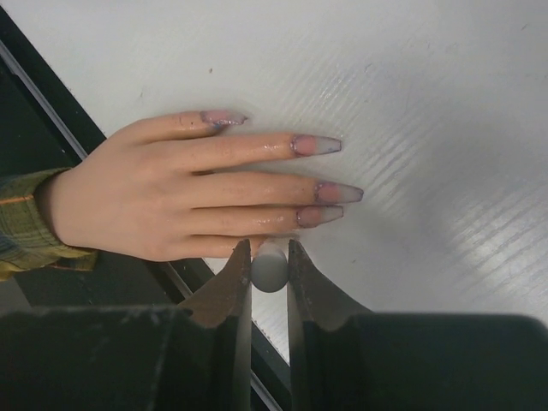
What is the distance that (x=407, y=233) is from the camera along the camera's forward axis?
162 millimetres

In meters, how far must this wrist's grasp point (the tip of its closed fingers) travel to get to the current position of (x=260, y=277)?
0.026

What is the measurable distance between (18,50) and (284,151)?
0.276 meters

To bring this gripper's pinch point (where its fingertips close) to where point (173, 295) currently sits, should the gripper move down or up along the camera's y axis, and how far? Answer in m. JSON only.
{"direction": "down", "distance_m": 0.042}

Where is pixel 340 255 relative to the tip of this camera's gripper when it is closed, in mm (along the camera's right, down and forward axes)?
(36, 7, 28)

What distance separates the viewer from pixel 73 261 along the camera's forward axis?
0.831ft

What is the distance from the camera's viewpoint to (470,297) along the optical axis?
0.152 meters

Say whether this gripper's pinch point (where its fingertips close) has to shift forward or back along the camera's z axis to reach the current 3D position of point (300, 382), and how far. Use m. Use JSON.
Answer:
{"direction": "back", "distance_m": 0.078}

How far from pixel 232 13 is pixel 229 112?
0.194 feet

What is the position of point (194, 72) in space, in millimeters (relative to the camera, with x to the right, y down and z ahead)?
(-50, -85, 207)

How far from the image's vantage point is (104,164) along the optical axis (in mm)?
197

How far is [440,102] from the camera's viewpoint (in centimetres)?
15.2

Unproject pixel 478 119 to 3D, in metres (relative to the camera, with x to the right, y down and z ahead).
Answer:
(0.090, -0.040, 0.147)

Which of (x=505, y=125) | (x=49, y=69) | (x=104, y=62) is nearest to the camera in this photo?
(x=505, y=125)

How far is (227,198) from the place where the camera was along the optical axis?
176mm

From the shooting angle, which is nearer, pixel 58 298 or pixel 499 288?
pixel 499 288

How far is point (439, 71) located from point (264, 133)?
9.2cm

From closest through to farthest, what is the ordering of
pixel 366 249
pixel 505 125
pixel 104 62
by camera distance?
pixel 505 125 < pixel 366 249 < pixel 104 62

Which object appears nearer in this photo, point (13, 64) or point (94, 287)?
point (94, 287)

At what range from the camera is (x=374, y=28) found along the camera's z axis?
16.2cm

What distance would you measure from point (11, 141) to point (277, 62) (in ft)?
0.840

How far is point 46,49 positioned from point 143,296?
0.214 meters

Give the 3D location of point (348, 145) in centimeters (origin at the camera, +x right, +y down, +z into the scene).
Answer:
(3.7, -3.3, 17.1)

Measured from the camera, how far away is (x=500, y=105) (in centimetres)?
14.3

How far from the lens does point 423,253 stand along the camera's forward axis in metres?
0.160

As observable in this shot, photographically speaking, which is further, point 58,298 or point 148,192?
point 58,298

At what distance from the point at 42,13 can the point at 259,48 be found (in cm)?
20.6
